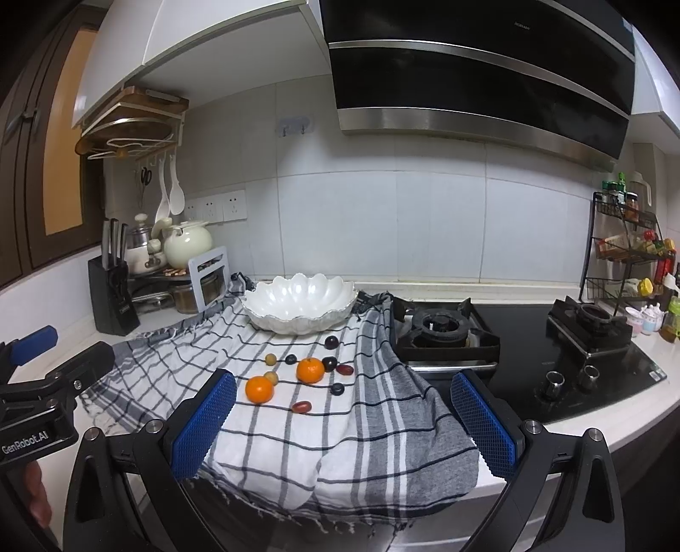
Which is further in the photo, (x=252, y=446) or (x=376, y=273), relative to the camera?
(x=376, y=273)

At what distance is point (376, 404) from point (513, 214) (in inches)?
25.46

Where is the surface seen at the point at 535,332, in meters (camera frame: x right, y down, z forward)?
(0.459, 0.096, 0.501)

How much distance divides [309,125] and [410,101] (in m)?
0.292

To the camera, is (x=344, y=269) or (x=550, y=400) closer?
(x=550, y=400)

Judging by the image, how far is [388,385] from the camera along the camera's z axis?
1.256 feet

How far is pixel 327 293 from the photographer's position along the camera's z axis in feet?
2.370

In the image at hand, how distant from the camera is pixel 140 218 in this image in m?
0.631

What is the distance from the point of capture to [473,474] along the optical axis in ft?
0.705

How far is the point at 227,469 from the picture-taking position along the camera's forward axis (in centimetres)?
25.0

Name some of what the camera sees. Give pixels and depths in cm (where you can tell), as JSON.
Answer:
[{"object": "white scalloped bowl", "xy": [299, 303], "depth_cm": 70.5}, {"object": "knife block", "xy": [111, 297]}, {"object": "gas hob", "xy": [442, 331], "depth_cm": 48.6}, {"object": "spice rack", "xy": [628, 250]}, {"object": "checked cloth", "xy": [297, 442], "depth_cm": 30.0}]

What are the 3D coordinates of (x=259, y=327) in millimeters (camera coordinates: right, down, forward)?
(-201, 84, 597)

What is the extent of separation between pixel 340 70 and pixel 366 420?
26.23 inches

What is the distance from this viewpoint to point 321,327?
0.542 meters

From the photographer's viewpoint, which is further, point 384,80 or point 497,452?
point 384,80

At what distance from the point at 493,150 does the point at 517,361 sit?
0.555m

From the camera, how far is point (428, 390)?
353 mm

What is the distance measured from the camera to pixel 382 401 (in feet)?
1.169
